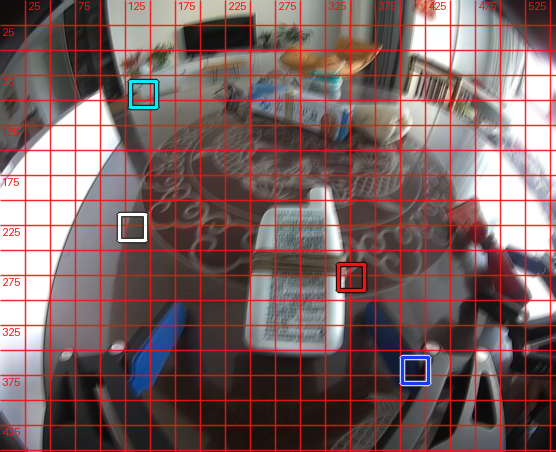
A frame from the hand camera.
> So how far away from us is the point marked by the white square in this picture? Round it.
6 in.
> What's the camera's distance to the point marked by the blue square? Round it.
2 in.
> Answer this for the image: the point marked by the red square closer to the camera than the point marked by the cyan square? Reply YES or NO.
YES.
